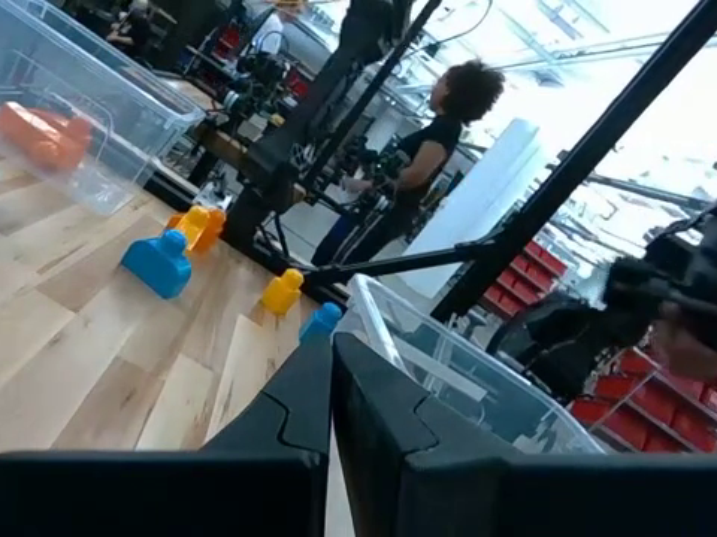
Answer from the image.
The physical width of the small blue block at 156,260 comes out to six centimetres.
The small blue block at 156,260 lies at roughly forty-nine centimetres from the camera.
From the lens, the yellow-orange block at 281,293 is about sixty-four centimetres away.
